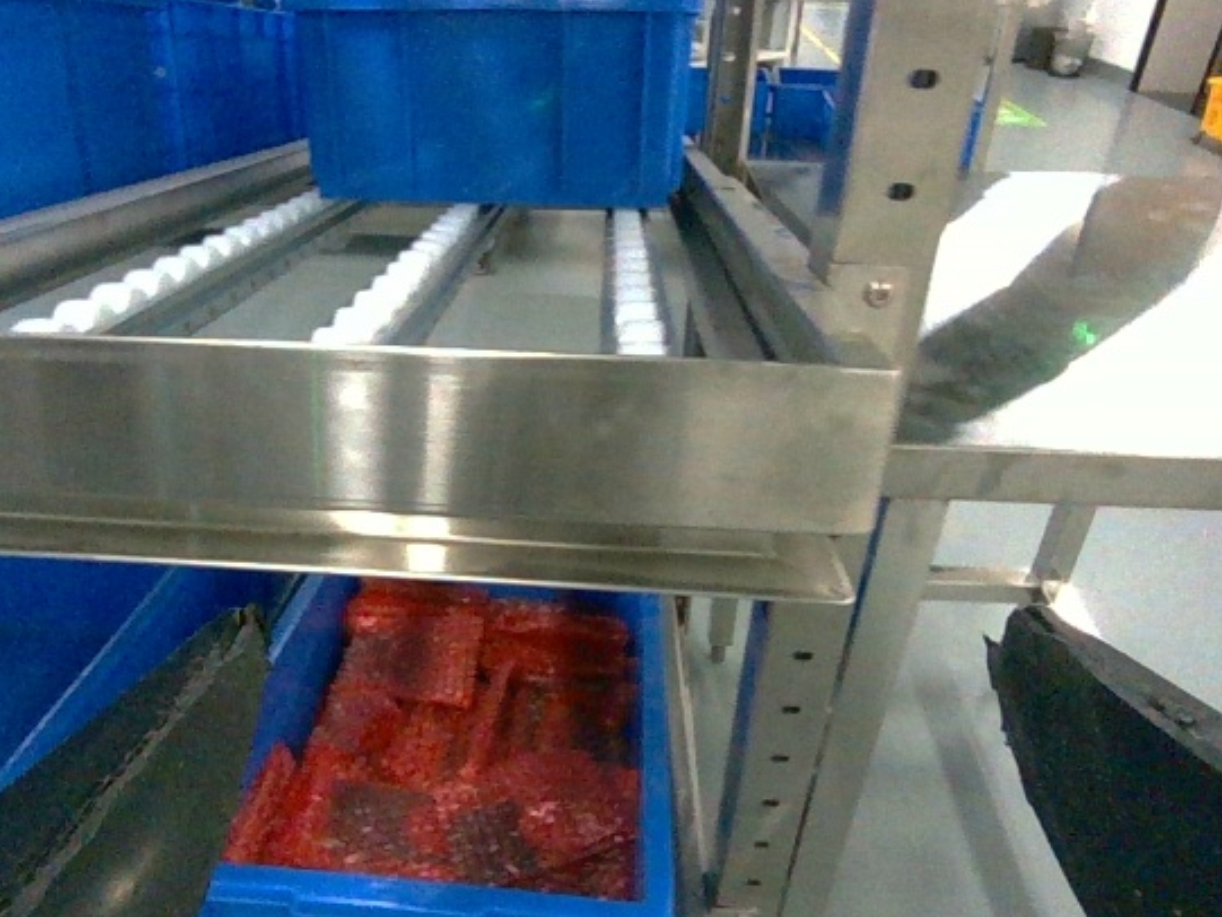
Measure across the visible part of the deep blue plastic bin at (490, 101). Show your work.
Actual size ≈ 31.8 cm
Endpoints: (308, 101), (685, 101)
Apparent size = 685 − 308 = 377 px
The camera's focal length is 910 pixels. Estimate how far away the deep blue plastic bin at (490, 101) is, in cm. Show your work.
Depth = focal length × actual size / apparent size = 910 × 31.8 / 377 = 76.8 cm
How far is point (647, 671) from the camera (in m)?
0.77
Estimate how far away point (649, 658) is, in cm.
78.5
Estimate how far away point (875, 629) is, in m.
0.61
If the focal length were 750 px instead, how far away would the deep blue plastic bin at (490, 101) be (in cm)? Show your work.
Depth = focal length × actual size / apparent size = 750 × 31.8 / 377 = 63.3 cm
